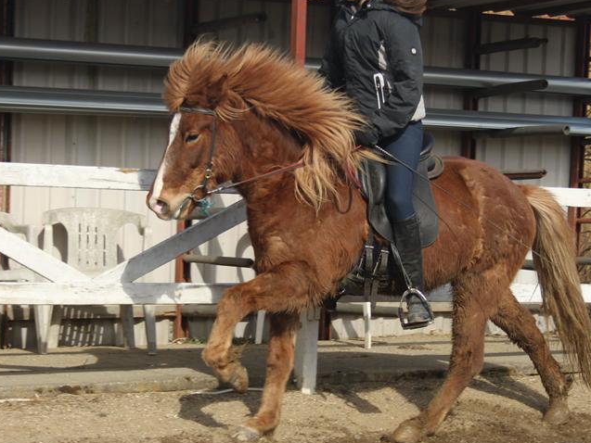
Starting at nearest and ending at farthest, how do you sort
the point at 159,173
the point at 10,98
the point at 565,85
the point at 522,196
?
the point at 159,173 → the point at 522,196 → the point at 10,98 → the point at 565,85

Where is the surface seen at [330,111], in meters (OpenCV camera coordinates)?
(0.19, -0.59, 6.38)

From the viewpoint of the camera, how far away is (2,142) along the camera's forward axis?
370 inches

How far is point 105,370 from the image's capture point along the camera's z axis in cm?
791

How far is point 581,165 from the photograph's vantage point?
39.3ft

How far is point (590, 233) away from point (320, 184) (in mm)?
9333

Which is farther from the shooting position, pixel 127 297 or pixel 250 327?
pixel 250 327

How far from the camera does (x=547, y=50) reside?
1184 cm

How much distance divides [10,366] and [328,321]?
319 centimetres

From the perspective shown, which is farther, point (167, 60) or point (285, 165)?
point (167, 60)

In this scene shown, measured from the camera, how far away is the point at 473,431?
7057 millimetres

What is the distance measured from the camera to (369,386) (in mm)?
8050

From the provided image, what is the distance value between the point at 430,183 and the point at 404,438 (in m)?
1.45

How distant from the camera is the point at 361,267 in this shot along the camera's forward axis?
21.7 feet

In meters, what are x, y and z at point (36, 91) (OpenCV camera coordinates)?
(-1.99, -1.00, 9.17)

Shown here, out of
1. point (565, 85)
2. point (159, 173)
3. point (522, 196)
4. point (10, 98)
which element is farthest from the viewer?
point (565, 85)

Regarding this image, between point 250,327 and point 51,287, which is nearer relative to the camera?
point 51,287

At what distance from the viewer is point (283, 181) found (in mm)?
6305

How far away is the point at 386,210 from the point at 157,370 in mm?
2163

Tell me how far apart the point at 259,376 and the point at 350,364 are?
0.80 m

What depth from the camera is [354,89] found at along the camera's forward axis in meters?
6.61

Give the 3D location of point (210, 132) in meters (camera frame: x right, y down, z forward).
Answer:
(-0.44, -0.46, 6.12)

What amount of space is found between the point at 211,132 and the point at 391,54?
1099mm
